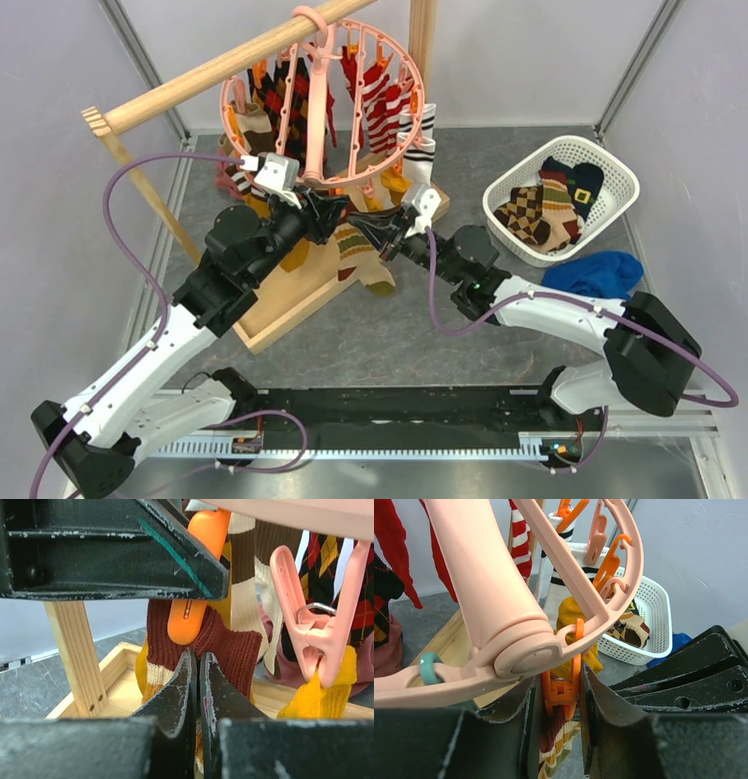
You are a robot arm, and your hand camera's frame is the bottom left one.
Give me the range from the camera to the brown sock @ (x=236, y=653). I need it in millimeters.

That's 159 millimeters.

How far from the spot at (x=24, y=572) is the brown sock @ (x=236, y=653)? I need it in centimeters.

It comes to 9.8 centimeters.

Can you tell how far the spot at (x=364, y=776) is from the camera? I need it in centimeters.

About 3.1 centimeters from the camera.

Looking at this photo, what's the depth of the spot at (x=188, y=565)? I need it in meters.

About 0.122 meters.

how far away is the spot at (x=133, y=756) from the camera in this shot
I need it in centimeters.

3.3 centimeters.

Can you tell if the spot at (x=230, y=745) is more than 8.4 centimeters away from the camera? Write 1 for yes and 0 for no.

0

